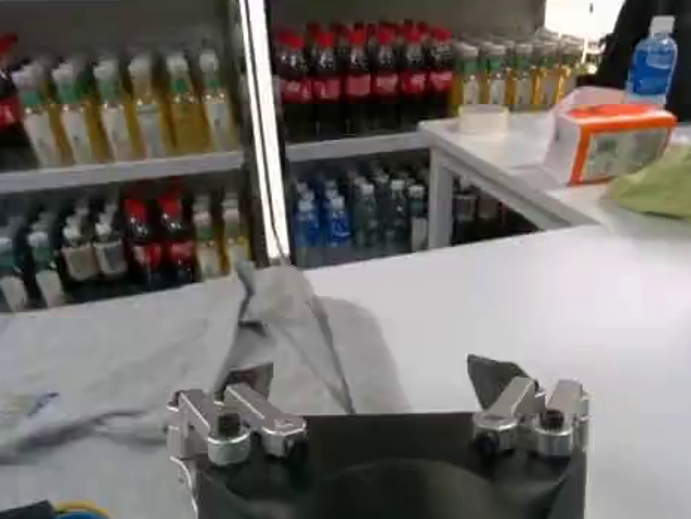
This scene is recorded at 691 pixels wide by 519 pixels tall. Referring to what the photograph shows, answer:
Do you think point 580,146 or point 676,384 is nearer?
point 676,384

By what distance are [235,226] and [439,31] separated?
27.77 inches

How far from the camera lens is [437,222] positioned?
3.755 feet

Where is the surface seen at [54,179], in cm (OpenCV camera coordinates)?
(-61.7, -17.0, 106.1)

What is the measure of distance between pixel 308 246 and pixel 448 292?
2.798 feet

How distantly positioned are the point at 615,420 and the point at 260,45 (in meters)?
0.89

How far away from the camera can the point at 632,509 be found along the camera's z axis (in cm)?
24.0

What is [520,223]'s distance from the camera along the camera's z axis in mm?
1404

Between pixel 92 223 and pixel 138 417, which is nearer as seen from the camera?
pixel 138 417

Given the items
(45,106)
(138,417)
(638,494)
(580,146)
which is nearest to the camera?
(638,494)

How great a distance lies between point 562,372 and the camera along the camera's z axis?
334 millimetres

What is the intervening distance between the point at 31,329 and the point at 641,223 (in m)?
0.62

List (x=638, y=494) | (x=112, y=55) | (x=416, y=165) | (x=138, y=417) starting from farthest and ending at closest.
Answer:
(x=416, y=165) → (x=112, y=55) → (x=138, y=417) → (x=638, y=494)

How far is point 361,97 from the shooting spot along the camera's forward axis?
3.881ft

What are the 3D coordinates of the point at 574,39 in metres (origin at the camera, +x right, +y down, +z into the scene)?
(0.628, -0.602, 1.325)

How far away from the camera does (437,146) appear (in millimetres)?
1051

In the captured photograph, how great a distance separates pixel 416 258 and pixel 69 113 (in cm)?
90.4

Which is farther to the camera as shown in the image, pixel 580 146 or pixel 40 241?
pixel 40 241

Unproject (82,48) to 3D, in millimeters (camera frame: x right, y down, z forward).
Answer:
(-684, -549, 1303)

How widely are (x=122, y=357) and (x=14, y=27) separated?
1.27 m

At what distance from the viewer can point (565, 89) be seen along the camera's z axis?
4.242 feet

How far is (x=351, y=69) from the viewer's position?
45.54 inches

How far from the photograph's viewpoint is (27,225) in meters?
1.21
